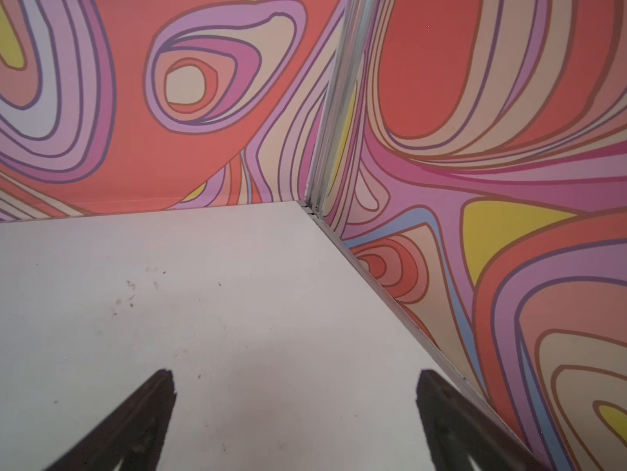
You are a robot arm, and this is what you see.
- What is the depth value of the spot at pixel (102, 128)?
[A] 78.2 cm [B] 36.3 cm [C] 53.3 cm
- B
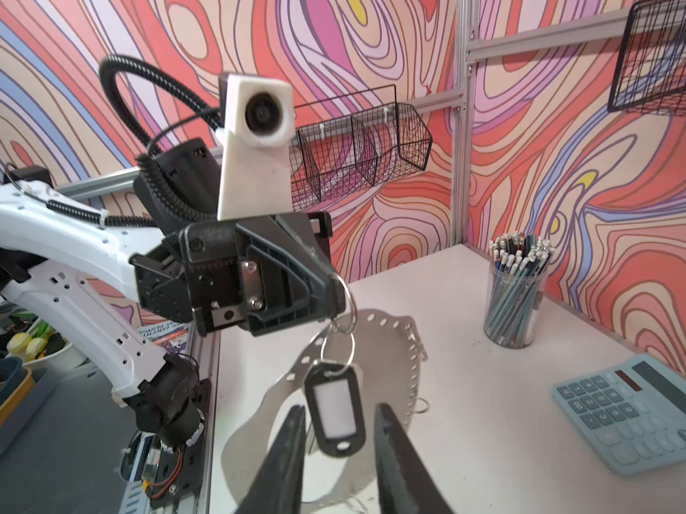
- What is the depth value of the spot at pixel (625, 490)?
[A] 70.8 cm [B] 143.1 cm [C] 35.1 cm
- C
